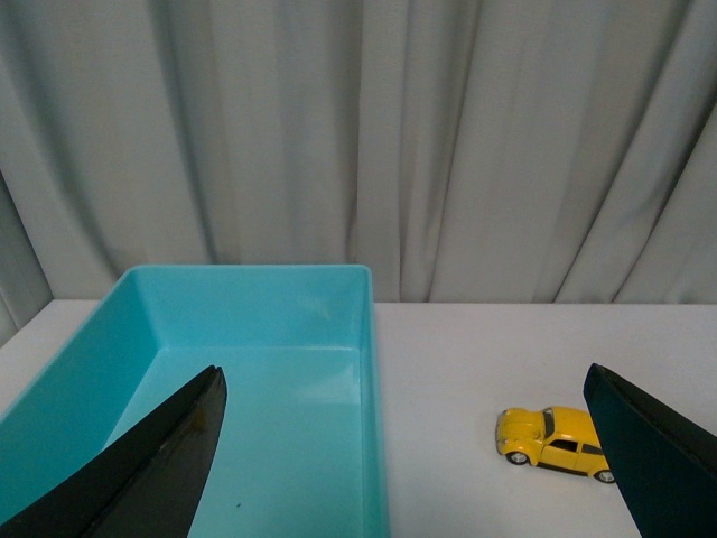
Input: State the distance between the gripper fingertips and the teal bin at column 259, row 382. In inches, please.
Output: 14.5 in
